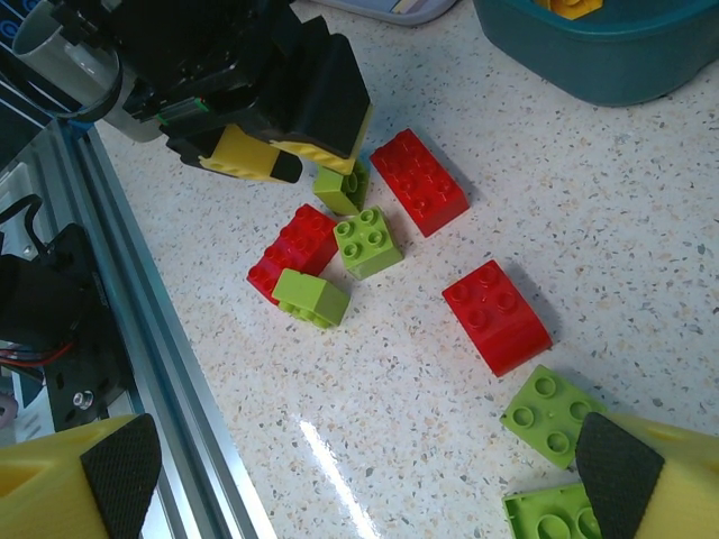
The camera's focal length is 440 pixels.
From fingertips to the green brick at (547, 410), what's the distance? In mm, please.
~122mm
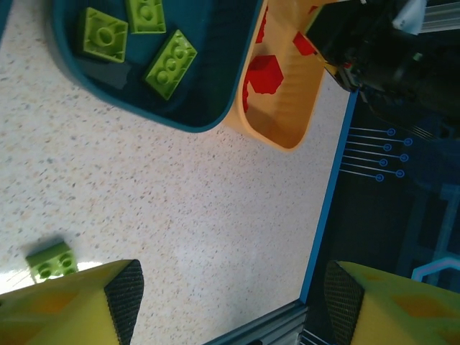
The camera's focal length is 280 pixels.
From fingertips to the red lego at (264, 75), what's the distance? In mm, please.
~318mm
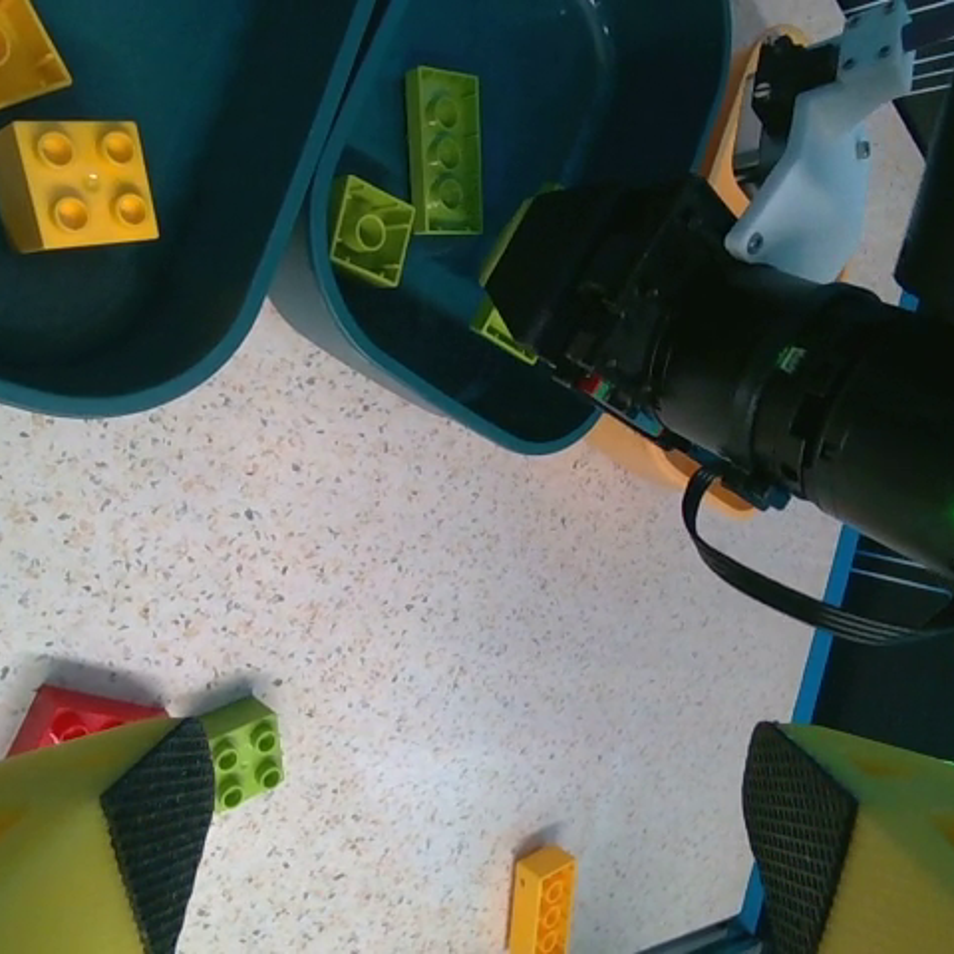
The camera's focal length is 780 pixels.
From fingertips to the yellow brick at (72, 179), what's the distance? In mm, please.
~192mm
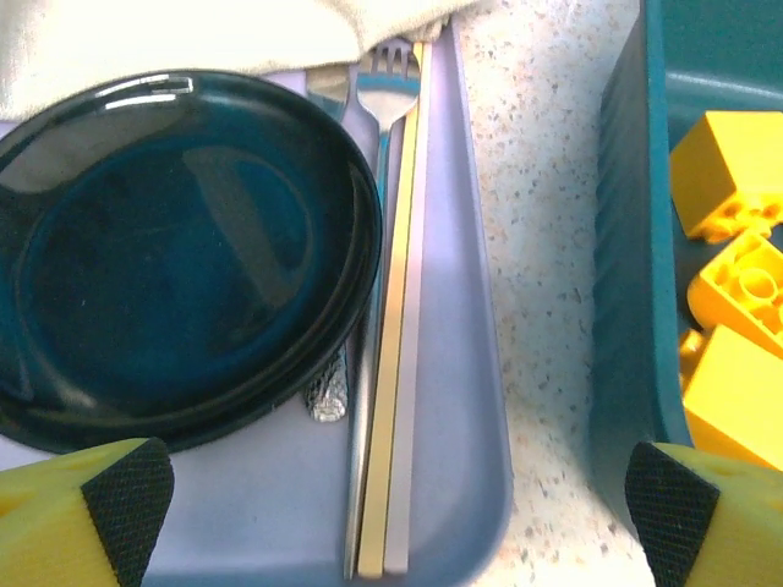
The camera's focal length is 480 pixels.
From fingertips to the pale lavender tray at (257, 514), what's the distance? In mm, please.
~72mm
